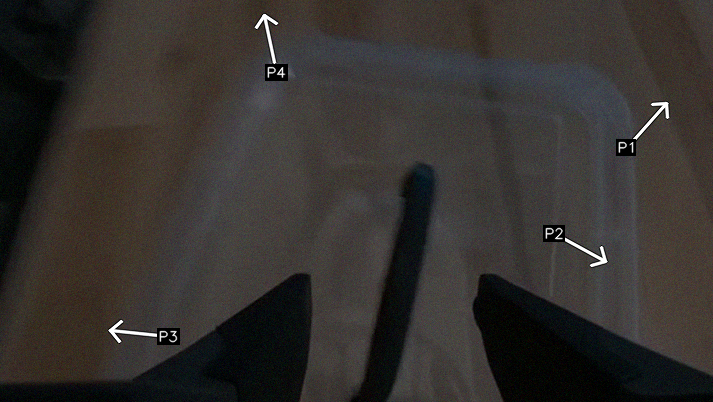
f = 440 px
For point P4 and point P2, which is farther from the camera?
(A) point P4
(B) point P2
A
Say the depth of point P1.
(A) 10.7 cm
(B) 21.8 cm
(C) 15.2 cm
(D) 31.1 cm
B
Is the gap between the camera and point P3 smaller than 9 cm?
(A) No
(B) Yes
A
